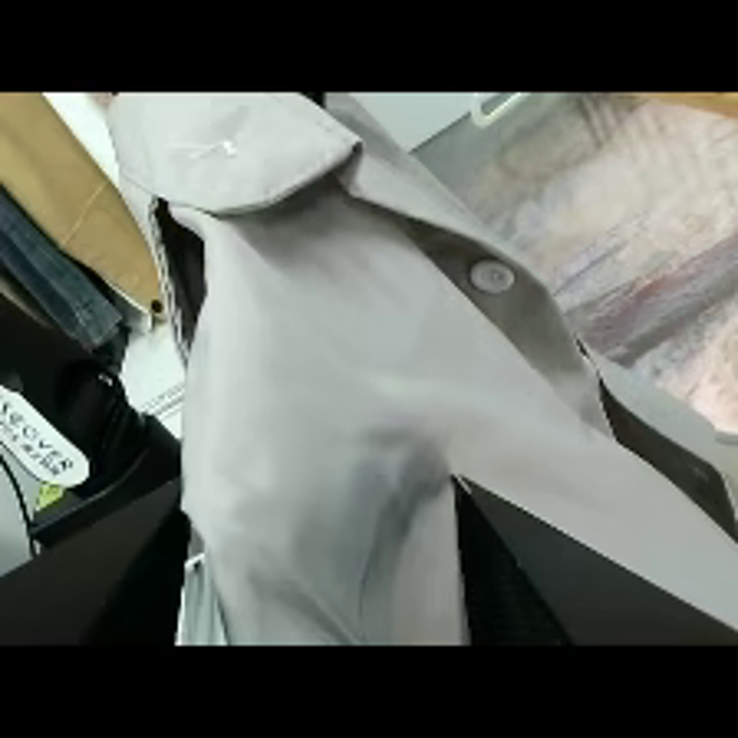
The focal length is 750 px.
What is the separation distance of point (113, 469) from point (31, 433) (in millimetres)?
76

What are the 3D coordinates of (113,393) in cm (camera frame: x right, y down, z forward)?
(-19.0, -1.4, 69.5)

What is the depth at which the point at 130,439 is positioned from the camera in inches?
27.01

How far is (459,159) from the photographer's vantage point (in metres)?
0.940

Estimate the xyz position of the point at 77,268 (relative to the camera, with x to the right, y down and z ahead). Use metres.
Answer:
(-0.385, -0.224, 1.202)

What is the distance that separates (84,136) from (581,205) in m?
0.721

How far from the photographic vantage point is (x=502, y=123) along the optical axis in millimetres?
938

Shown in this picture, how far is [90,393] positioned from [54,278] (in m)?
0.589

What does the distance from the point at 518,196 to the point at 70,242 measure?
2.258ft

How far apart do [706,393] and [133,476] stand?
0.463 meters

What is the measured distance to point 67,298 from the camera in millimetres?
1210

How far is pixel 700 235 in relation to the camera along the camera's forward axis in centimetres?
57.1

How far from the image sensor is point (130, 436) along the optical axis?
0.687m

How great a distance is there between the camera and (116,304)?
123.8cm

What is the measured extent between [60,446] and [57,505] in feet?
0.221

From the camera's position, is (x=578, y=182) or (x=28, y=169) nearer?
(x=578, y=182)

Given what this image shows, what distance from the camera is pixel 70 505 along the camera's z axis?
0.667 m

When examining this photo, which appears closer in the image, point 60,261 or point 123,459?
point 123,459

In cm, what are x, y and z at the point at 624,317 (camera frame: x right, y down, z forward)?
(22.3, -6.7, 55.5)

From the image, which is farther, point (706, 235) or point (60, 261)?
point (60, 261)

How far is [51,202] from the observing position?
1.122 m
